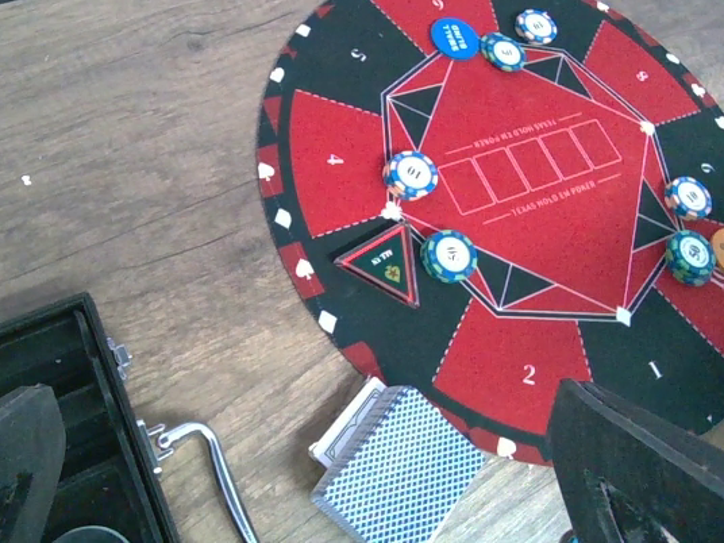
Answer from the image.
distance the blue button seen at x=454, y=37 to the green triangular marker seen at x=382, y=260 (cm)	25
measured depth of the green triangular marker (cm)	40
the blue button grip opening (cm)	5
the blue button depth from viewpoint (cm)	51
